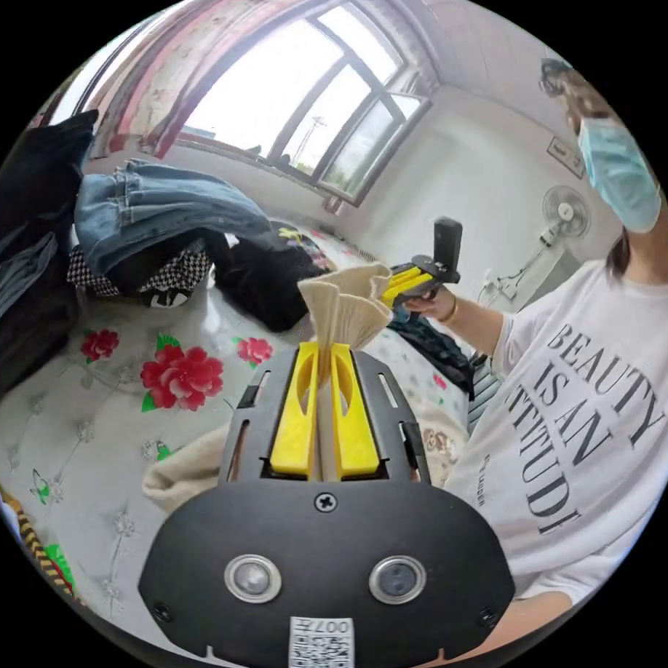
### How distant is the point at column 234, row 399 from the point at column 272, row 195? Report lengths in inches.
77.1 in

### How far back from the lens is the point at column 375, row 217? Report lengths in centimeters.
210.9 cm

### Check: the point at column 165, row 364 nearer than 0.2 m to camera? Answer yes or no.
no

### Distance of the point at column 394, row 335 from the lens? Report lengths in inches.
35.9 in

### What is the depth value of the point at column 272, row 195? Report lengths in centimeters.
162.6 cm

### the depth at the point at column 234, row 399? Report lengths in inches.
13.0 in

